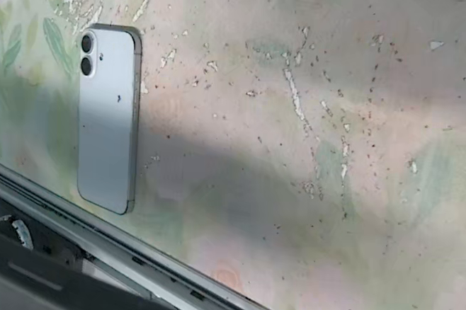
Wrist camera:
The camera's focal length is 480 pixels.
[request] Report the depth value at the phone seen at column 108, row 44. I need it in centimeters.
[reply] 40.0 centimeters
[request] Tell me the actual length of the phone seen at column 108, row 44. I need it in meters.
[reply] 0.149 meters
